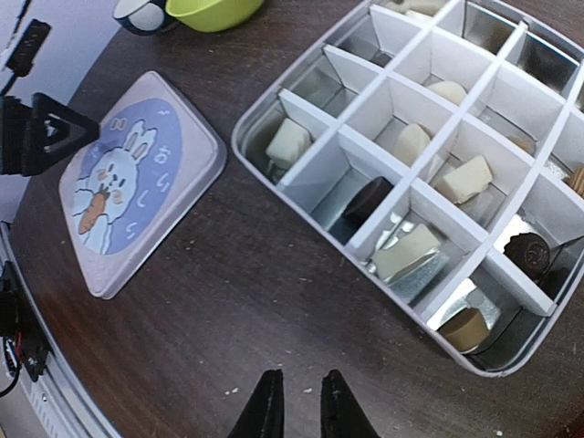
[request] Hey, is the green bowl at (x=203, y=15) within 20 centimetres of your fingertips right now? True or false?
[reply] False
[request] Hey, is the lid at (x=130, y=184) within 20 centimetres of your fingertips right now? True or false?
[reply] False
